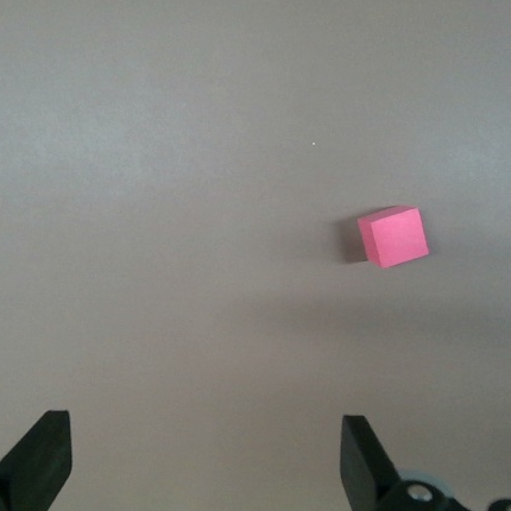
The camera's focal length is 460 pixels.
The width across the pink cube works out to 7 cm.
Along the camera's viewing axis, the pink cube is 55 cm out.
